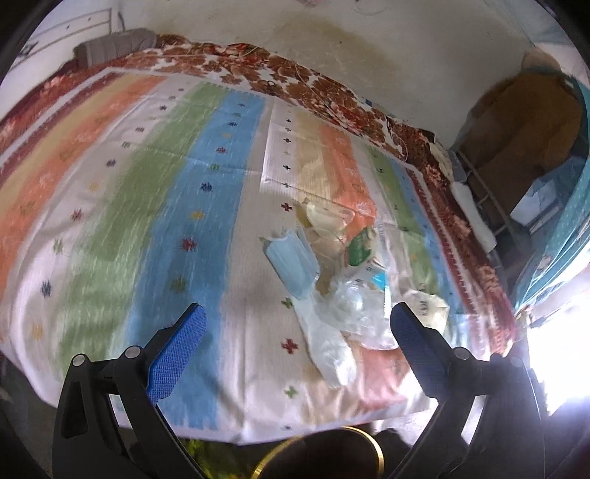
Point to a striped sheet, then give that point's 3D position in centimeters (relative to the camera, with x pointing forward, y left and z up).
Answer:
(155, 206), at (28.0, 20.9, 5.5)

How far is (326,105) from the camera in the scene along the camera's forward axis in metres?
0.806

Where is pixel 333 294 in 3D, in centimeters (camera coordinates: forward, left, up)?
(27.8, -4.4, -6.4)

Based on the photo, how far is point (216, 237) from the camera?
0.992ft

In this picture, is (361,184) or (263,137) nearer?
(263,137)

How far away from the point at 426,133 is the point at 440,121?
138 millimetres

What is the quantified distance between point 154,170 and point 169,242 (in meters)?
0.147

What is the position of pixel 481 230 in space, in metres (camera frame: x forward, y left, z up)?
(0.807, -0.856, 0.061)

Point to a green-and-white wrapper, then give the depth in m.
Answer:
[359, 247], 0.312 m

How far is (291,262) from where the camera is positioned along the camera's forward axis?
290mm

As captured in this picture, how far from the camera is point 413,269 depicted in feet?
1.567

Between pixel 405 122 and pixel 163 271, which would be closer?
pixel 163 271

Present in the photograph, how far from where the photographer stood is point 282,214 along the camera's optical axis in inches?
14.93

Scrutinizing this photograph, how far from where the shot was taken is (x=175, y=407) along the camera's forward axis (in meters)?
0.164

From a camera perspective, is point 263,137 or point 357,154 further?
point 357,154

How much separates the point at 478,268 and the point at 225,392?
88.0 cm

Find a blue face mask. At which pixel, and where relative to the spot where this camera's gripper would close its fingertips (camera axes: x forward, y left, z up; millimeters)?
[291,264], offset (160, 9, 9)

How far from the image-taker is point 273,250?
11.90 inches

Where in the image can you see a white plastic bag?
(328, 353)

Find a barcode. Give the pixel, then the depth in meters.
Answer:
[425, 308], 0.354 meters

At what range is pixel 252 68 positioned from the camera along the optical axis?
717mm

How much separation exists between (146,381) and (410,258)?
0.545m
